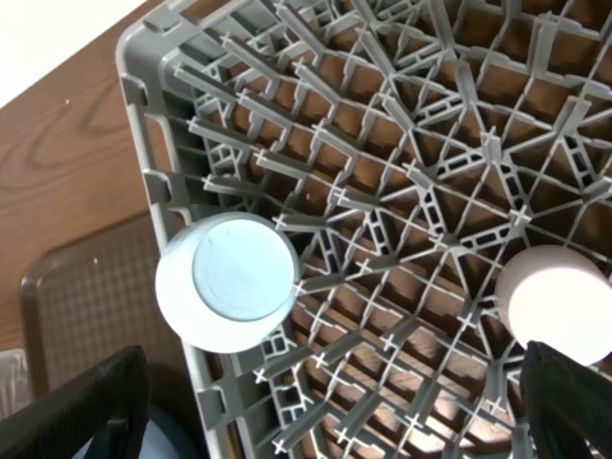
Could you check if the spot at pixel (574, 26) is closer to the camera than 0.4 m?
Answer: Yes.
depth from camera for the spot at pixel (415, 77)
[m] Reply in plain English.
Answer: The spot at pixel (415, 77) has a depth from the camera of 0.347 m.
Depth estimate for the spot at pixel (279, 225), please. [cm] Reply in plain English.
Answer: Relative to the camera, the spot at pixel (279, 225) sits at a depth of 31.8 cm.
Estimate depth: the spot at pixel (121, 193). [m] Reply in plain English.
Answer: The spot at pixel (121, 193) sits 0.518 m from the camera.
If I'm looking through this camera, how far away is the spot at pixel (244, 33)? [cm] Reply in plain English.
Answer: The estimated depth of the spot at pixel (244, 33) from the camera is 41.8 cm.
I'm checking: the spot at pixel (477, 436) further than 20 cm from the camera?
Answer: Yes.
